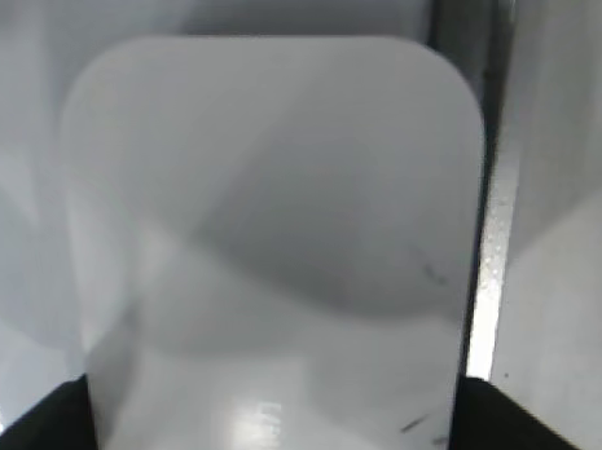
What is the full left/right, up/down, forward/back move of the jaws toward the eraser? Right 0 millimetres, up 25 millimetres and back 13 millimetres
